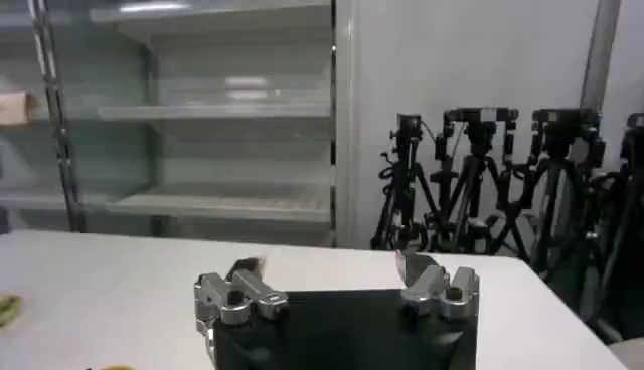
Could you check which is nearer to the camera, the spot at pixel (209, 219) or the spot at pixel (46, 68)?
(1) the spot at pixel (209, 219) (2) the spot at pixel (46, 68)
2
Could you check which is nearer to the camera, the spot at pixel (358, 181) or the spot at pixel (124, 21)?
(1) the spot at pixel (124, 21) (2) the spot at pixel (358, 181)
1
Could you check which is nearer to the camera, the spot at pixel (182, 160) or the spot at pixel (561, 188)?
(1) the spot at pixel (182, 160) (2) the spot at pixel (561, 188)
2
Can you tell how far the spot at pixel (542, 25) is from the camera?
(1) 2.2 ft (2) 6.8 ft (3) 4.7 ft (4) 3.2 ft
3
